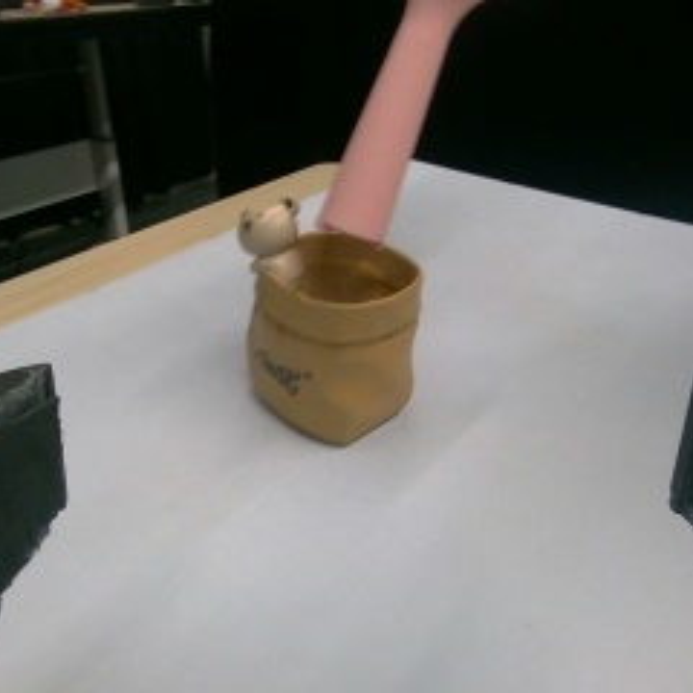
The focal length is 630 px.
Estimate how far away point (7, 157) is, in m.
1.641
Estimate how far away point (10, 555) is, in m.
0.074
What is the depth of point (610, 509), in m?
0.271
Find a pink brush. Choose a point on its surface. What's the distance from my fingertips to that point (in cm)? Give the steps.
Where the fingertips would meet: at (365, 387), depth ≈ 11.4 cm
Pink brush: at (359, 203), depth ≈ 25.4 cm
Forward = object depth - fingertip depth = 25.4 - 11.4 = 14.0 cm
Right of the fingertips ≈ 1.0 cm
Down from the fingertips ≈ -6.5 cm
Distance = √(forward² + right² + down²) = √(14.0² + 1.0² + (-6.5)²) = 15.5 cm
